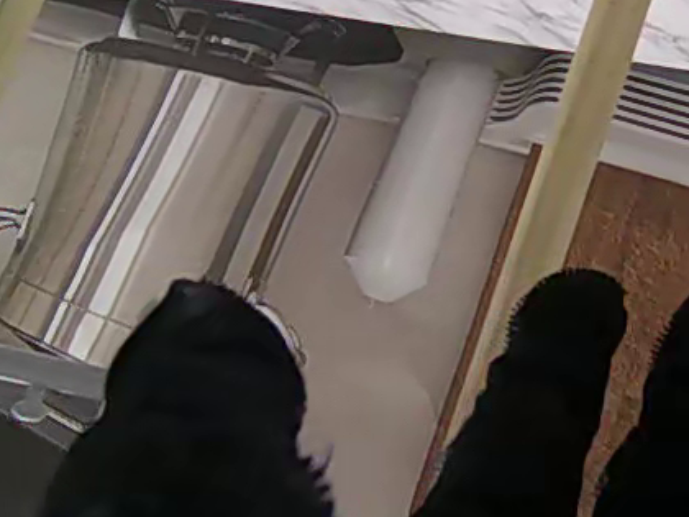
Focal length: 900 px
Does pixel column 589, row 110 lie farther from the camera than pixel column 533, row 422? Write 1 for yes and 0 for no.
1
From where the camera stands, is pixel column 483, row 292 or pixel column 570, row 183 closer?
pixel column 570, row 183
Of the two, pixel column 547, row 207 and pixel column 117, row 338, which one is farther back?
pixel column 117, row 338
I want to know how far pixel column 404, row 424 is from the camera. Use cm. Number only.
54.8
Please compute the straight-line distance between pixel column 547, row 207 and pixel column 589, row 110. Use cm. Number only.
2.9
how far apart pixel column 533, row 422 and pixel column 483, row 292
Use cm. Number only.
42.6
